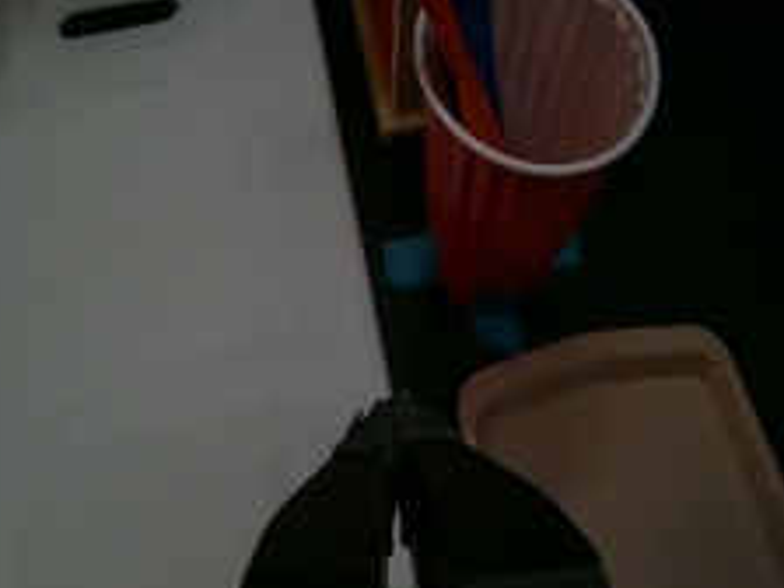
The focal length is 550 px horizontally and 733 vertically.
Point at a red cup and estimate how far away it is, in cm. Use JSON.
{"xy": [575, 61], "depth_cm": 25.0}
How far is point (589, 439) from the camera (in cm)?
26.0
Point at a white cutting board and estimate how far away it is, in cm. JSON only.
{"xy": [145, 313], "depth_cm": 28.9}
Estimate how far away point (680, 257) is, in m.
0.302
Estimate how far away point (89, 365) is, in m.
0.278
